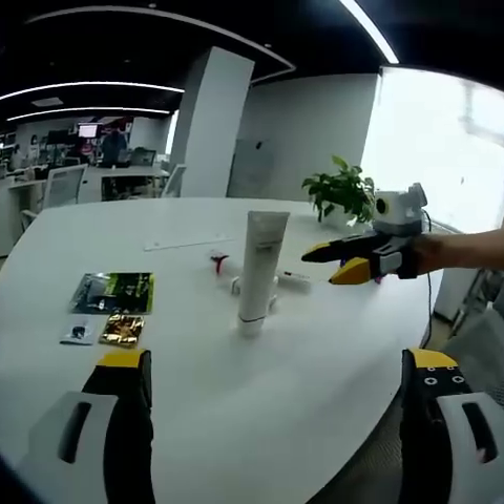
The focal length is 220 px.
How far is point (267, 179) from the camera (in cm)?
345.3
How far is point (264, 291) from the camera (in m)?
0.29
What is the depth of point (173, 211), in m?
0.82
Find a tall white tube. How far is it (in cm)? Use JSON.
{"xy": [266, 230], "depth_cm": 25.9}
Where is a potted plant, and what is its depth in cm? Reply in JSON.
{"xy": [344, 194], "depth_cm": 98.5}
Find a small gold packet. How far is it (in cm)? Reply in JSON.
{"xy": [123, 330], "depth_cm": 24.9}
